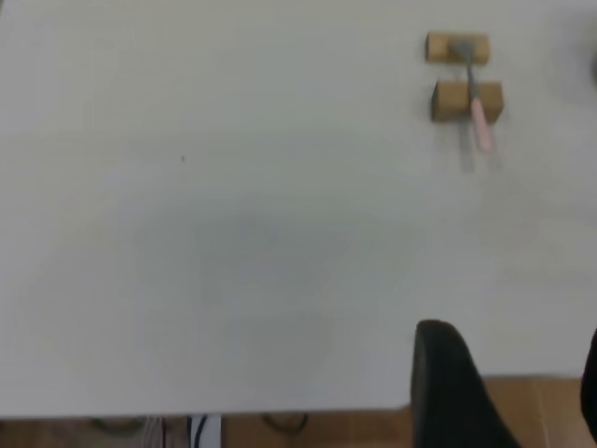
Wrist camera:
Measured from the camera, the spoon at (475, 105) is 0.53 meters away.
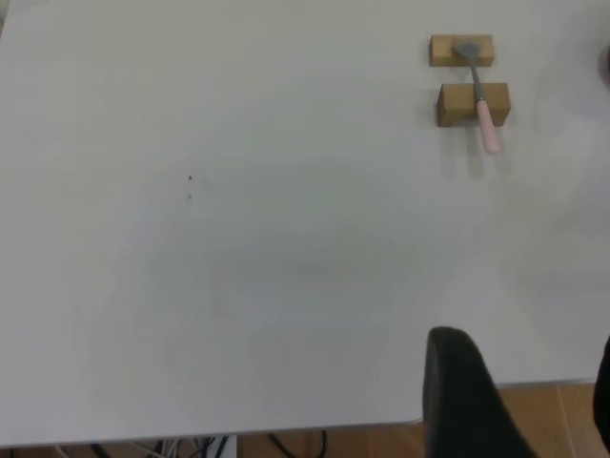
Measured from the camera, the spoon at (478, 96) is 0.54 meters away.
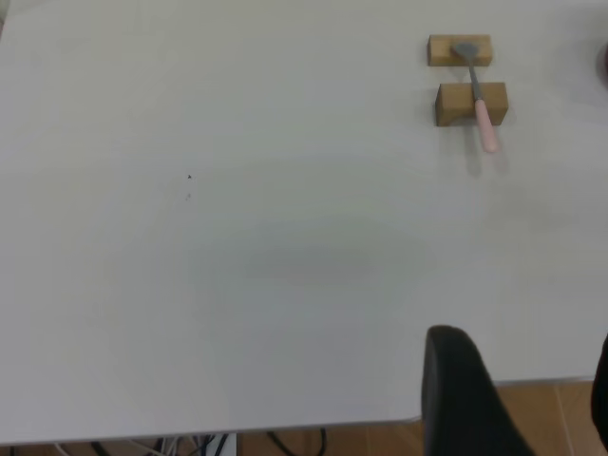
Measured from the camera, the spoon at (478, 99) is 0.54 meters away.
